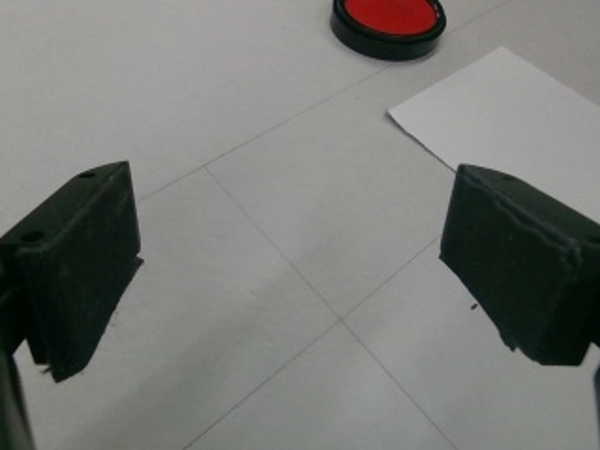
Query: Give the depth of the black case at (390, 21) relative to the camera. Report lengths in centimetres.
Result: It's 24.5cm away.
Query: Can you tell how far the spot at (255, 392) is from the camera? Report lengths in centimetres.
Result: Maybe 13.7cm.
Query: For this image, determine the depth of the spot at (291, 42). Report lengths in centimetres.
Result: 24.4cm.
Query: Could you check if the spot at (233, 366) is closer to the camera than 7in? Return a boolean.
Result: true
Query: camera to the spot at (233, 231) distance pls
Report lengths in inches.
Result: That's 6.7in.
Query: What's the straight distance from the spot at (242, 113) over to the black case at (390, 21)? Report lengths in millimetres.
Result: Somewhere around 111mm.
